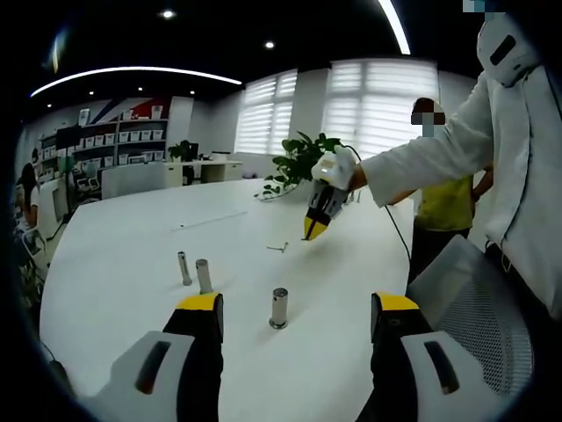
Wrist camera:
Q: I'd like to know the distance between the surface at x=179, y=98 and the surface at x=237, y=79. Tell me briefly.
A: Roughly 1.92 metres in a straight line.
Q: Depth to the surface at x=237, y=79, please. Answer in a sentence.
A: It's roughly 3.32 metres from the lens.
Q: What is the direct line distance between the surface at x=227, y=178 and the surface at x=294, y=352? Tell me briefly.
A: About 3.29 metres, straight-line.
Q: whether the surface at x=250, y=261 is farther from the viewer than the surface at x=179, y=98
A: no
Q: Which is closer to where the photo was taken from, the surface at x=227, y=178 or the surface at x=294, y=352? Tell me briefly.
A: Going with the surface at x=294, y=352.
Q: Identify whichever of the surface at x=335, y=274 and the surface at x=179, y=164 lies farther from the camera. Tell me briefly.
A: the surface at x=179, y=164
